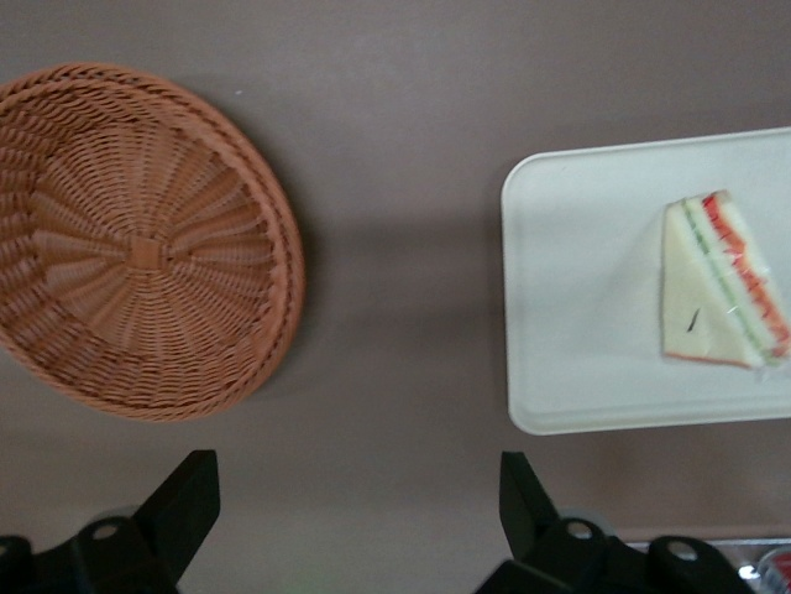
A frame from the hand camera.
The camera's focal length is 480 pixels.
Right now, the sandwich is 35.9 cm from the gripper tips.
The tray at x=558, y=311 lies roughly 32.1 cm from the fingertips.
